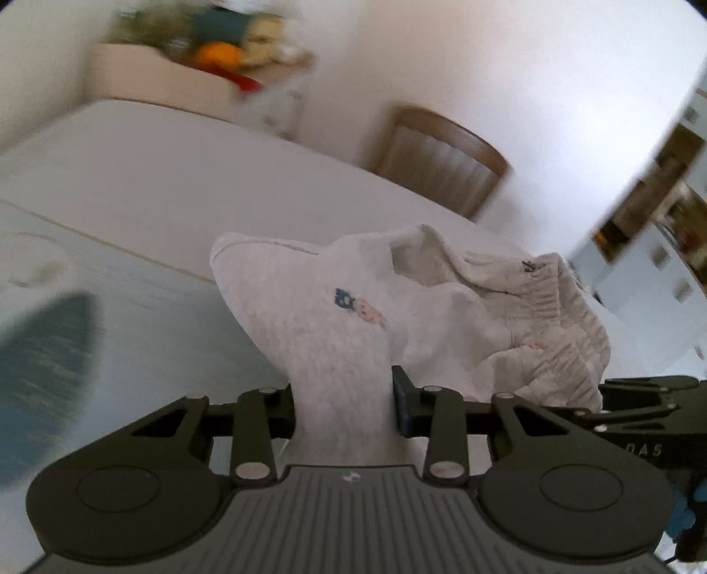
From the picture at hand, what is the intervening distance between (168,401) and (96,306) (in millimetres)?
102

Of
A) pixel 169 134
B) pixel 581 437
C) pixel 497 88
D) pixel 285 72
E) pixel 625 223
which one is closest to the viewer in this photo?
pixel 581 437

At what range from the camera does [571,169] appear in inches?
38.00

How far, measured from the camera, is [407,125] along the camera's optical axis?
918mm

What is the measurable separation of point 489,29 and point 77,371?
1.190 m

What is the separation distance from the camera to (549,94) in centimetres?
79.9

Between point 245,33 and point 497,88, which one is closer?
point 245,33

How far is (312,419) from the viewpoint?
10.8 centimetres

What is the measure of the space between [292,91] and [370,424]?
0.902 meters

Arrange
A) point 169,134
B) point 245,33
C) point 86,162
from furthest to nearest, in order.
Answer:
point 245,33 → point 169,134 → point 86,162

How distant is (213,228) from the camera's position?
30.6cm

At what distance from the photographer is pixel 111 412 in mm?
168

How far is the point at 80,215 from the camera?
0.814 ft

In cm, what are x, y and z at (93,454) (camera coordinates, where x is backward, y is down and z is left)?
(-5.1, 3.6, 5.8)

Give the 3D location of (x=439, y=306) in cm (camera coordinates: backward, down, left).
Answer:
(-22.6, 0.8, -6.2)

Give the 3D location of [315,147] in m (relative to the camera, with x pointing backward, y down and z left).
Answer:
(-1.091, -0.522, 0.124)

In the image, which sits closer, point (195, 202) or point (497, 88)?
point (195, 202)

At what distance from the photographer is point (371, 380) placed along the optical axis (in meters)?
0.122

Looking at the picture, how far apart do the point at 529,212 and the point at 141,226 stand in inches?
50.22

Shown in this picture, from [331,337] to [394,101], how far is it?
1.046 meters

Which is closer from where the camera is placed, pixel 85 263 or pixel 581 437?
pixel 581 437

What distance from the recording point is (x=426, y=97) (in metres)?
0.912

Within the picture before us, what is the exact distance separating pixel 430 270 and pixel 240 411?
0.613 ft
